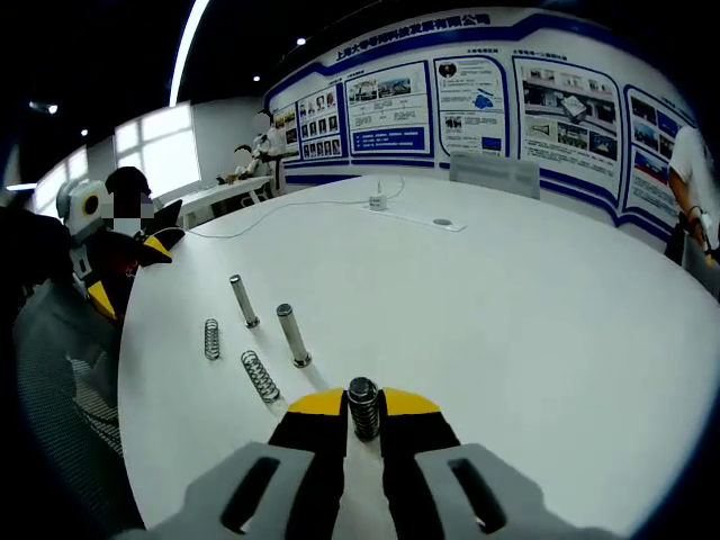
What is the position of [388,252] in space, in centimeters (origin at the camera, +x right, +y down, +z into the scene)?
(3.8, -3.8, 35.8)

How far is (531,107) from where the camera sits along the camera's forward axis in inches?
44.47

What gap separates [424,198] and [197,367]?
2.186 ft

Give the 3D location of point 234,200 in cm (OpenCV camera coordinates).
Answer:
(-144.4, -86.0, 227.6)

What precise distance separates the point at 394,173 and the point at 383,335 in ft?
8.38

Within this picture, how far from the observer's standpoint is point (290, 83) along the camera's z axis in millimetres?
2811

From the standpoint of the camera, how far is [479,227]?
43.3 cm

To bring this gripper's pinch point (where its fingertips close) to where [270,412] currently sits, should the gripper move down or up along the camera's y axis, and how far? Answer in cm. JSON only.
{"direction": "down", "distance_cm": 3.8}

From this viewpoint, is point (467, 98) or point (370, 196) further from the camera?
point (467, 98)

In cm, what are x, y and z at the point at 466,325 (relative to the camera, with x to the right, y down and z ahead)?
(9.9, 4.6, 21.2)

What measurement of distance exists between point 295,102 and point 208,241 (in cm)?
372.6

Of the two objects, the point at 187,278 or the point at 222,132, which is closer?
the point at 187,278

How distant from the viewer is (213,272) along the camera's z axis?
34.6 centimetres

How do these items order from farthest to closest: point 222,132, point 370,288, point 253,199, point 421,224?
point 222,132 → point 253,199 → point 421,224 → point 370,288

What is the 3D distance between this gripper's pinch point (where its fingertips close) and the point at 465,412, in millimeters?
76

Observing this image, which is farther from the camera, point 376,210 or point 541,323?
point 376,210

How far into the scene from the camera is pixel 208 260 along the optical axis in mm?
396

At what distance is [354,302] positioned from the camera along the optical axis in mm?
257

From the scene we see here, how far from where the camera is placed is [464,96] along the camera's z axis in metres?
1.47

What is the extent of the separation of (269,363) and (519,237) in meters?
0.46

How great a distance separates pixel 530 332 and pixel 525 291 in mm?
76

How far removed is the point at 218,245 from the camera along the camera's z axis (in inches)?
18.05

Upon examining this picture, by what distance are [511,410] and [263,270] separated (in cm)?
34.8

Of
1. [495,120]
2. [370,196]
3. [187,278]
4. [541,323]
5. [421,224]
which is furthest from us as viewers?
[495,120]

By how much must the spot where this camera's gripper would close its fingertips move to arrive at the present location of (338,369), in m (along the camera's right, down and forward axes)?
(-0.025, 0.012, 0.056)

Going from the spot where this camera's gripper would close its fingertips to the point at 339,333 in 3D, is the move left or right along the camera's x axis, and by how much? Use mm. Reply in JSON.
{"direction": "left", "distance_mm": 27}

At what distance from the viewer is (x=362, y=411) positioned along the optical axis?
0.352 ft
